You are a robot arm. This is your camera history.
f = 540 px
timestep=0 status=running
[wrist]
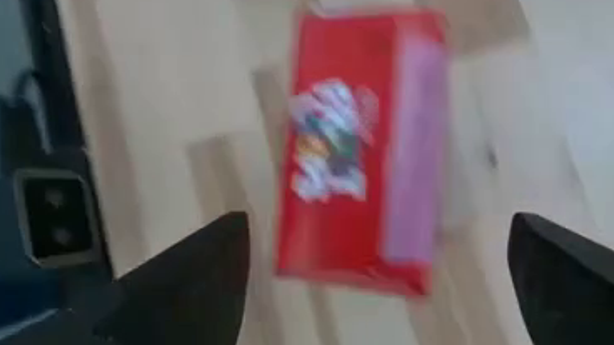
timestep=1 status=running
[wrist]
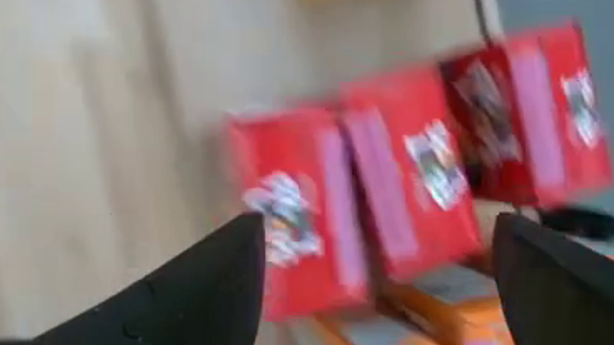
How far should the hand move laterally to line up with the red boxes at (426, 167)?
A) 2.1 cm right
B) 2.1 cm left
A
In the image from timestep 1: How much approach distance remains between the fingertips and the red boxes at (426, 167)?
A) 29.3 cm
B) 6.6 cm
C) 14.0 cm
B
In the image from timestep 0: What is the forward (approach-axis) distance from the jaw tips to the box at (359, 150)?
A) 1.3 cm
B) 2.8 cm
B
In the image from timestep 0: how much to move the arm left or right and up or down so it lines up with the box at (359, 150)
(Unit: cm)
0.3 cm left / 0.8 cm up
